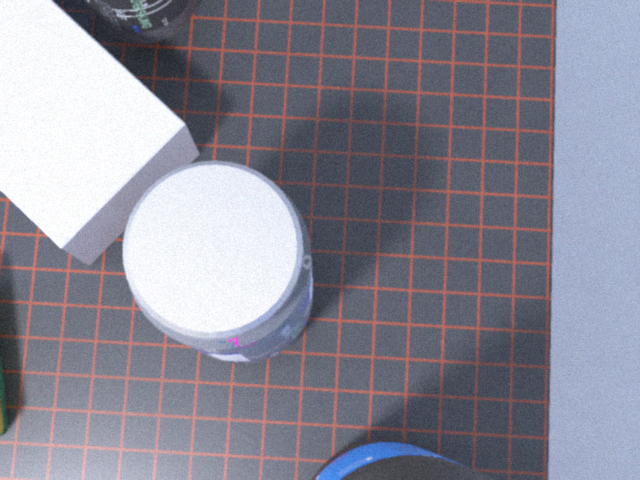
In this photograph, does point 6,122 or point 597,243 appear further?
point 597,243

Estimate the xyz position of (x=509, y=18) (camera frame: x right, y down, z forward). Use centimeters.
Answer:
(9.3, -10.9, 48.5)

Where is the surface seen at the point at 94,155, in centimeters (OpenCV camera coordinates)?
(-9.6, -3.6, 41.9)

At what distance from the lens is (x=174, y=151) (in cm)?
43.9

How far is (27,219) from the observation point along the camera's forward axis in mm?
468

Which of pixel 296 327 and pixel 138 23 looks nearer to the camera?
pixel 296 327

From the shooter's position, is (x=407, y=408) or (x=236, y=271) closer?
(x=236, y=271)

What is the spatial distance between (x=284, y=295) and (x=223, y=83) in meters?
0.19

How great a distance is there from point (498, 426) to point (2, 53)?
0.907 feet

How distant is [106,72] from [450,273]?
0.18 m

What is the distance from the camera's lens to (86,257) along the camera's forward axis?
45.0 cm

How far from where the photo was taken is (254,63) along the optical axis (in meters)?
0.48

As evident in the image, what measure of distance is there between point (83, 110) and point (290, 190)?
0.10m

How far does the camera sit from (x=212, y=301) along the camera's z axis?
322mm

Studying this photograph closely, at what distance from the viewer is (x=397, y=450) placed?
33.4 cm

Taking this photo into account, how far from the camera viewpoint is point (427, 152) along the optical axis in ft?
1.55

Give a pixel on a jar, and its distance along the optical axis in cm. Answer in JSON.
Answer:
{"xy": [220, 261], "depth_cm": 32.4}

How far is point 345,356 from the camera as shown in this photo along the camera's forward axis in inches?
18.01
